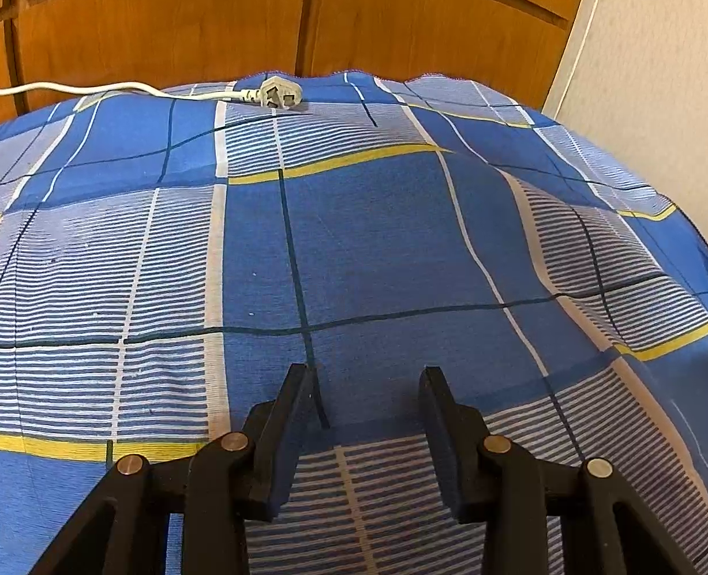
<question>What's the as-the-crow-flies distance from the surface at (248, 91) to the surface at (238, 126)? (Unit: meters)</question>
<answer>0.083m</answer>
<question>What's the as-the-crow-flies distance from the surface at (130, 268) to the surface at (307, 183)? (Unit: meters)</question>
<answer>0.107m</answer>
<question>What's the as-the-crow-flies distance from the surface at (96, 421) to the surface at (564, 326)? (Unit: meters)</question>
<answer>0.204m</answer>
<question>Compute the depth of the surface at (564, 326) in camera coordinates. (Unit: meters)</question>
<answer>0.152m</answer>
